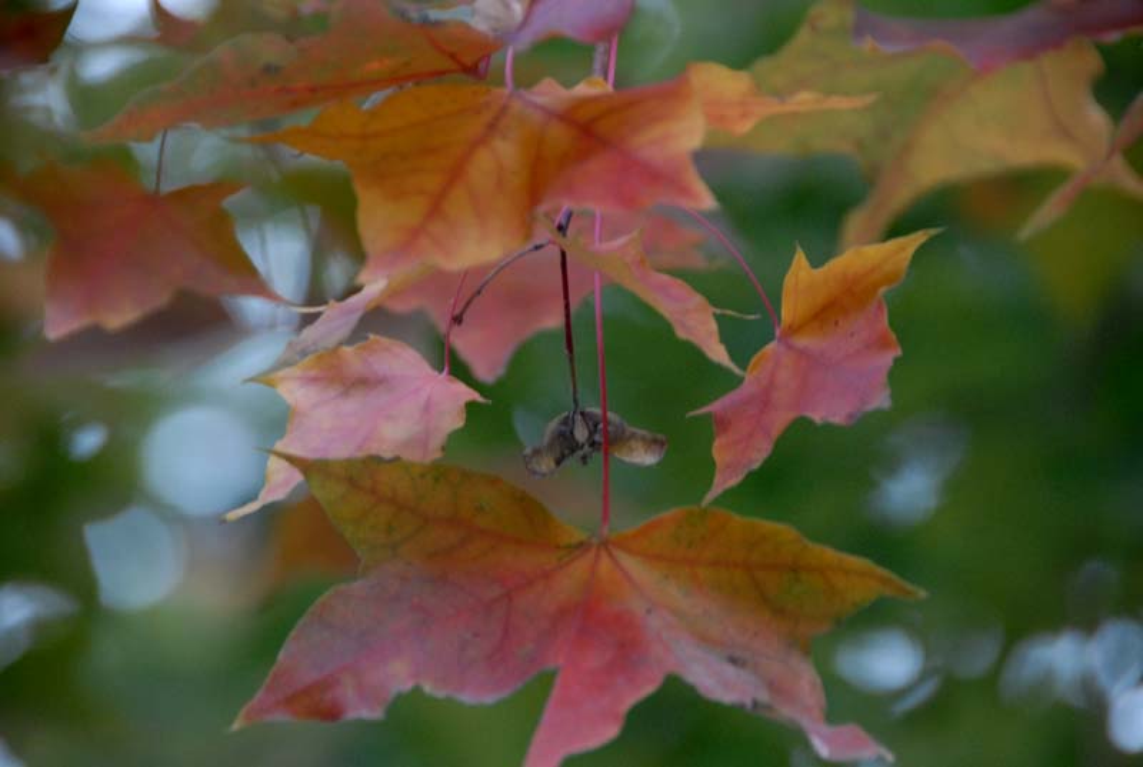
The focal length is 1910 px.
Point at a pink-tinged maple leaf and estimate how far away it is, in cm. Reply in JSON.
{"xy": [562, 612], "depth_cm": 31.4}
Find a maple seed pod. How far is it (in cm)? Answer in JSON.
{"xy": [590, 442], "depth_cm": 33.1}
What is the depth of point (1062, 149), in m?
0.415
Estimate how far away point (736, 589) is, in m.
0.314
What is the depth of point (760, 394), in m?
0.313
